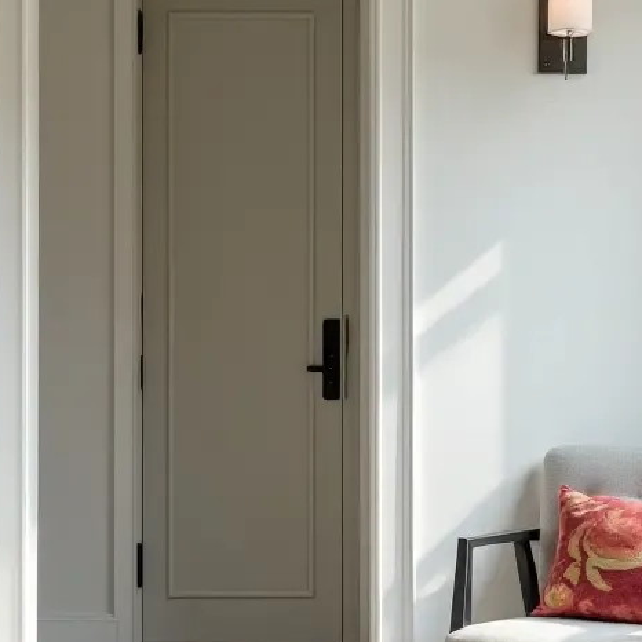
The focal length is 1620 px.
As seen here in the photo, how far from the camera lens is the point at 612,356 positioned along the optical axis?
4.01m

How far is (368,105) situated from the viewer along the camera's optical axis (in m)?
4.13

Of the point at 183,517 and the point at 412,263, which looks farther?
the point at 183,517

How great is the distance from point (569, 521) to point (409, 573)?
0.46 m

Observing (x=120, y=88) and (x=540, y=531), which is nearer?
(x=540, y=531)

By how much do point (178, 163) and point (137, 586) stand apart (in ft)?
4.84

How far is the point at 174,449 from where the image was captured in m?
5.77

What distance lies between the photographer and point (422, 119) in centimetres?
400

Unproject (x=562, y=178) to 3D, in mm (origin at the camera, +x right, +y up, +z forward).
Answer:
(605, 357, 4016)

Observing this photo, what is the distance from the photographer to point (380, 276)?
3.99m

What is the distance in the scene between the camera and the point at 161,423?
5.76m

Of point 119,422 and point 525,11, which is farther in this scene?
point 119,422

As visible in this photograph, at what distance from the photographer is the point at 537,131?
13.2ft

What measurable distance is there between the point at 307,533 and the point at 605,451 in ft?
6.59

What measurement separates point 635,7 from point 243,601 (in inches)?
106

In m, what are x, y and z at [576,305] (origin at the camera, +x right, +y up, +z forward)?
(0.64, 0.04, 4.01)

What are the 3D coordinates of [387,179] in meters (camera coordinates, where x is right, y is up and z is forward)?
(0.17, 0.35, 3.99)

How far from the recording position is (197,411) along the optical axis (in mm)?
5766

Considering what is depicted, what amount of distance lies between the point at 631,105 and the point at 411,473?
3.51 ft

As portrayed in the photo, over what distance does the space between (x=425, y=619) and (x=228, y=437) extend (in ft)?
6.12

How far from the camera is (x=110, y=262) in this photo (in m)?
5.52
